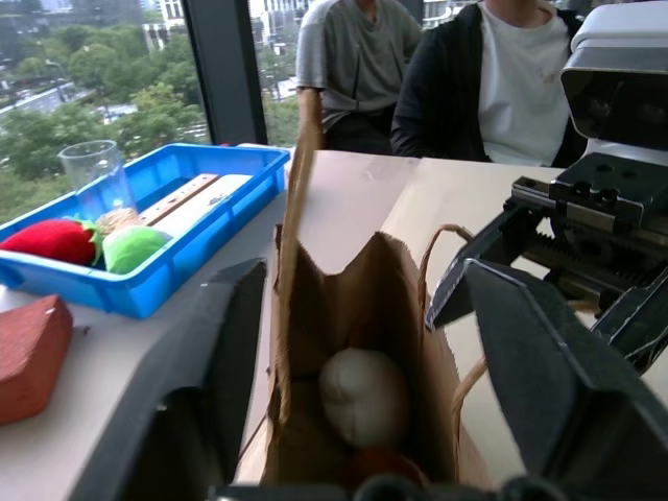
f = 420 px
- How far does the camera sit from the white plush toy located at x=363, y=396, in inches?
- 9.0 in
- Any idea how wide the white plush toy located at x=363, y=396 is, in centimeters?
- 5.1 cm
